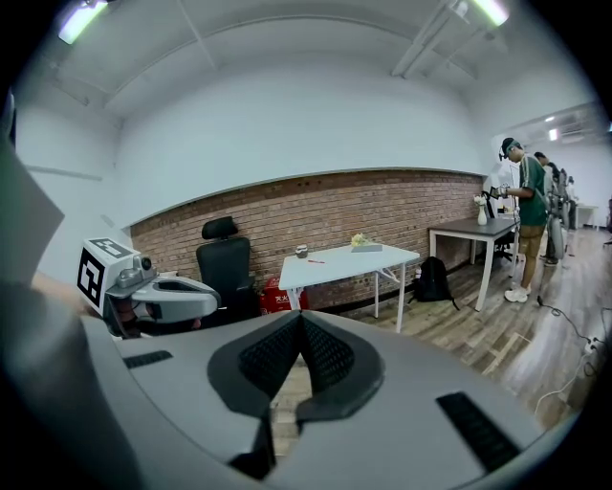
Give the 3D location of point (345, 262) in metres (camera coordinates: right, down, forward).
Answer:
(0.258, 0.126, 0.851)

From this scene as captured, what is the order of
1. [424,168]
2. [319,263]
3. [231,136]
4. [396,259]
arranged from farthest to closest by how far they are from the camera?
[424,168]
[231,136]
[319,263]
[396,259]

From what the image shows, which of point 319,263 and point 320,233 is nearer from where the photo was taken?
point 319,263

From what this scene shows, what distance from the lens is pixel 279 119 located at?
1.07 meters

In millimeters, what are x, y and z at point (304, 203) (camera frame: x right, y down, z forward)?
(13, -360, 1324)

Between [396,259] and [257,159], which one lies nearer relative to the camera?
[396,259]

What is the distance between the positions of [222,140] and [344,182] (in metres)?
1.22

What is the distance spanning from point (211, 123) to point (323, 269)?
1648 mm

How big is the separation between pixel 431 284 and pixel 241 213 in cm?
218.4

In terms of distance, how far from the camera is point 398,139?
3.773 ft

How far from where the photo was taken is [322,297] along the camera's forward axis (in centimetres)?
146.7

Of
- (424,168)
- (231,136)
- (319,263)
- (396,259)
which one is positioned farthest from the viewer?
(424,168)

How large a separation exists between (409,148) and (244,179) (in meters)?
1.69

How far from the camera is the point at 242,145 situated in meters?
1.09

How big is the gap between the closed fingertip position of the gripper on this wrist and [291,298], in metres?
0.74

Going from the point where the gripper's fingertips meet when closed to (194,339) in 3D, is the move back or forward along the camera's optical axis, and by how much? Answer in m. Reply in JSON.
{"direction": "back", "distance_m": 0.053}

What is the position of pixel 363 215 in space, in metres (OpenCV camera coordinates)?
(0.606, -0.260, 1.368)

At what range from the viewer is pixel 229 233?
1.22 metres

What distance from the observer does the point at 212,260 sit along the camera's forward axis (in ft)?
3.77

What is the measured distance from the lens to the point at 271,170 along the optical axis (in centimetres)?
113.8

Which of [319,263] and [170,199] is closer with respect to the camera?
[319,263]

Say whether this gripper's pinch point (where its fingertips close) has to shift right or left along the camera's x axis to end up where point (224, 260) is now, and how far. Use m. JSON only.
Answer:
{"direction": "left", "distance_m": 0.674}

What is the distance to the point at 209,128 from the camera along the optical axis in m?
1.03

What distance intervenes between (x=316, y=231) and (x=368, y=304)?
1.05m

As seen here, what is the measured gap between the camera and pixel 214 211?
128.4cm

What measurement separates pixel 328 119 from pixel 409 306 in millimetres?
2077

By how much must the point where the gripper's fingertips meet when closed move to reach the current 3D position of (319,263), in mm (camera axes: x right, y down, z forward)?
(115, 88, 816)
